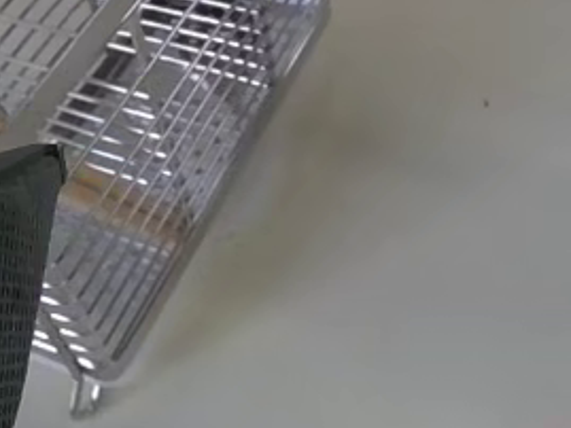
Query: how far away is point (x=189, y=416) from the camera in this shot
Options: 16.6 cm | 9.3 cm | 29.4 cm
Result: 29.4 cm
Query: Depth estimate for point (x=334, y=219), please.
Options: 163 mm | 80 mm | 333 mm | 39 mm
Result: 333 mm
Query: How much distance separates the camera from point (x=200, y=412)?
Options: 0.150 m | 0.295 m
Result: 0.295 m
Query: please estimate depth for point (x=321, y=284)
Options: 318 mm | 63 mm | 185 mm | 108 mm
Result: 318 mm
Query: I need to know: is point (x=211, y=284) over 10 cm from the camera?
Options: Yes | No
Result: Yes
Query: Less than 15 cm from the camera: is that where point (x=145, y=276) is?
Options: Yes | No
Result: No
